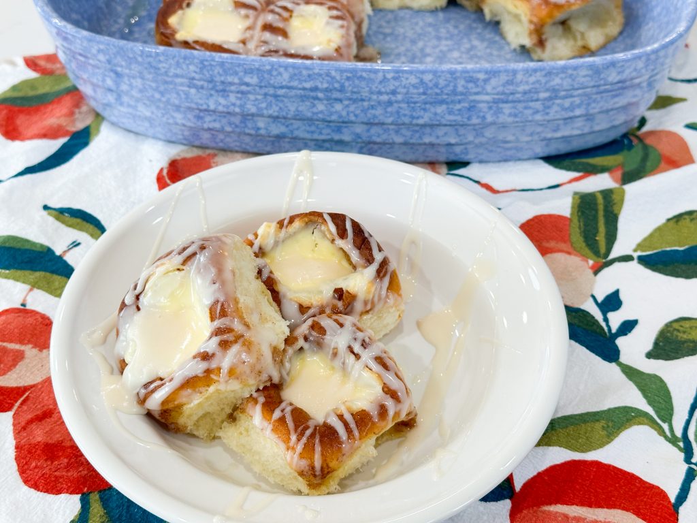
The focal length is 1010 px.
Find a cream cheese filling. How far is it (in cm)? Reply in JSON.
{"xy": [164, 325], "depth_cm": 38.6}
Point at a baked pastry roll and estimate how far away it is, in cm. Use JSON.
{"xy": [199, 335], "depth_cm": 38.2}
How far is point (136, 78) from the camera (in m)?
0.49
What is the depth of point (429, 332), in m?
0.44
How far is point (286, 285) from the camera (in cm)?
42.2
